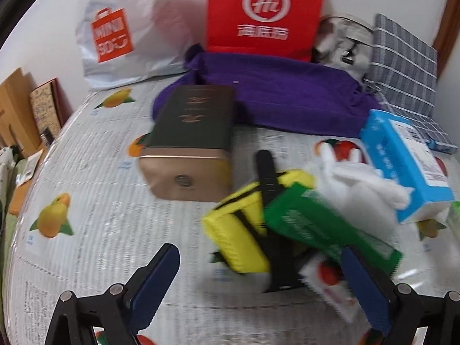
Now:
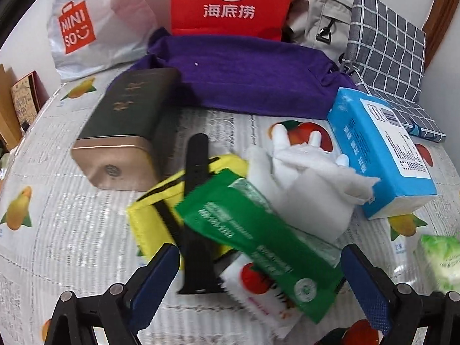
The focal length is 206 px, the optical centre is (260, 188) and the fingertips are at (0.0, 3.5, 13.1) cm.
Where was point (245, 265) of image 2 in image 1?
[321, 261]
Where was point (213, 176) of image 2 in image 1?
[287, 188]
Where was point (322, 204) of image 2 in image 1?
[376, 210]
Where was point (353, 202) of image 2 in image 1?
[397, 208]
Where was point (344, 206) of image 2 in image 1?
[390, 211]
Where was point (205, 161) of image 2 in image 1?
[273, 175]
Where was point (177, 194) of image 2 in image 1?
[253, 203]
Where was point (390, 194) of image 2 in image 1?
[420, 200]
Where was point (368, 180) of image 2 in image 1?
[406, 190]
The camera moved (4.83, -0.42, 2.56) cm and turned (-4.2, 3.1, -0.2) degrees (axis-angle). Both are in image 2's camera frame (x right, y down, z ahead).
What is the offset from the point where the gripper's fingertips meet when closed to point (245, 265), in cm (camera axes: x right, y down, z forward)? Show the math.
Same point in image 1: (321, 261)
Lens distortion: too large to triangulate
Depth by eye ≈ 12.7 cm
Right of the camera ≈ -1.0 cm
Down from the camera ≈ 5.0 cm
Offset = (right, down, depth) − fingertips = (-1.0, 5.0, 12.7) − (0.0, 3.5, 13.1) = (-1.0, 1.5, -0.4) cm
Between the fingers? maybe
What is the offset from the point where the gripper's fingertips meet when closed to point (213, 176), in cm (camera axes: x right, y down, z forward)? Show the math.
Same point in image 1: (287, 188)
Lens distortion: small
Corrected for the turn = (287, 188) rotated by (4.2, -3.1, 0.2) degrees = (276, 173)
Disparity in x = 276 − 213 = 63 px
Pixels from centre = 276 − 260 = 16 px
Depth = (focal length × move right − pixels from centre × move ahead) ÷ disparity = (206 × 4.83 − 16 × 2.56) ÷ 63 = (994.98 − 40.96) ÷ 63 = 954.02 ÷ 63 = 15.1 cm
Right of the camera = (x − centre x) × depth ÷ focal length = (213 − 260) × 15.1 ÷ 206 = -3.4 cm
Down from the camera = (y − centre y) × depth ÷ focal length = (176 − 188) × 15.1 ÷ 206 = -0.9 cm
Offset = (right, down, depth) − fingertips = (-3.4, -0.9, 15.1) − (0.0, 3.5, 13.1) = (-3.4, -4.4, 2.0) cm
Between the fingers? no
